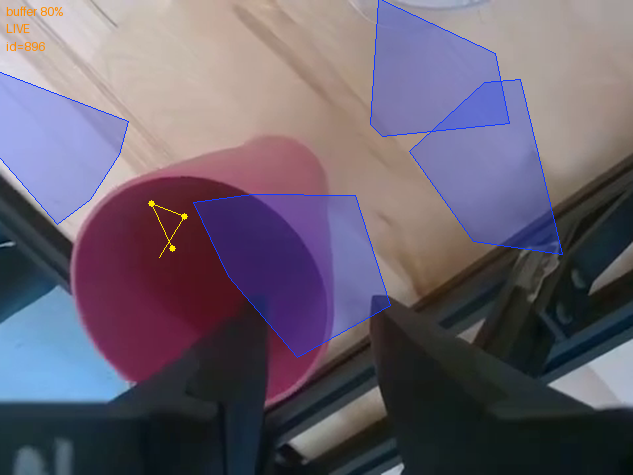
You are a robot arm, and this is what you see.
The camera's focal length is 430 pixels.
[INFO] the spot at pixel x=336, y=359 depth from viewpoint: 0.280 meters
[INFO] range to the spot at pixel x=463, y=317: 0.240 meters
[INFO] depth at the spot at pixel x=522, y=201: 0.238 meters
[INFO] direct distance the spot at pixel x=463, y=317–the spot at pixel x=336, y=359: 0.086 meters
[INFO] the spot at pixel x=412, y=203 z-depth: 0.244 meters
